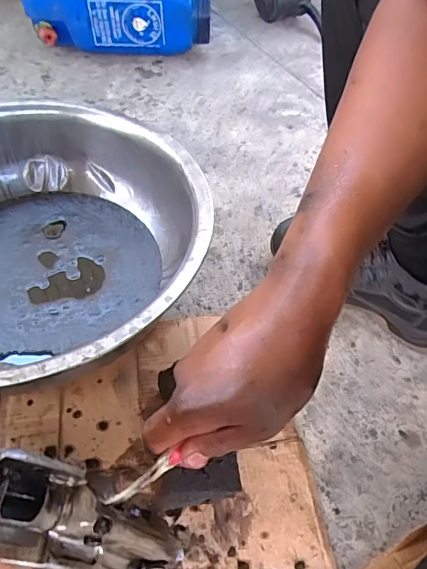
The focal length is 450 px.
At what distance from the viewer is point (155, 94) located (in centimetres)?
103.8

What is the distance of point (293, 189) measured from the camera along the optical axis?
84.1 centimetres

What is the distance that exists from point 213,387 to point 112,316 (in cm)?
41.8

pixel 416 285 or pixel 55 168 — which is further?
pixel 55 168

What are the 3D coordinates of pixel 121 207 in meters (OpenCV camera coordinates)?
(-0.156, -0.133, 0.780)

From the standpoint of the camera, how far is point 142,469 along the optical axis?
0.526 meters

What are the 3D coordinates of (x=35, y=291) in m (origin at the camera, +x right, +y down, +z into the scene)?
(-0.257, 0.010, 0.658)

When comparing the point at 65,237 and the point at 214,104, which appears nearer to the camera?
the point at 65,237

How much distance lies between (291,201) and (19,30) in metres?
0.896

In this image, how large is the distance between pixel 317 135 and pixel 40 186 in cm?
56.5

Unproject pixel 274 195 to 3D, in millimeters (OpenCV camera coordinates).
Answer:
(116, -166, 832)

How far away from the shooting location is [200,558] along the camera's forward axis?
46.7cm

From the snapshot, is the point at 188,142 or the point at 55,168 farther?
the point at 188,142

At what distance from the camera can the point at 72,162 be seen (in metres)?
0.779

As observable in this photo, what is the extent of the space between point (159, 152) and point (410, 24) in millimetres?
460

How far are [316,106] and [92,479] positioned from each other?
89.1 cm

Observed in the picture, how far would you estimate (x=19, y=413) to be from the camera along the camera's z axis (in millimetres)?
558

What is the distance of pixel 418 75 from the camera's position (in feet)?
0.895

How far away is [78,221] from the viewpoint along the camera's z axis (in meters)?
0.755

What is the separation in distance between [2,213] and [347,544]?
27.46 inches

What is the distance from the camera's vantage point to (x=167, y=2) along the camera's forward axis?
103.4 cm

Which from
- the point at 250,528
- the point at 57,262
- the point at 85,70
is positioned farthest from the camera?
the point at 85,70

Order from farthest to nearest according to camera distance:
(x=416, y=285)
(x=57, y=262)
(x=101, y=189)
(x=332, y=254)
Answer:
(x=101, y=189) → (x=57, y=262) → (x=416, y=285) → (x=332, y=254)
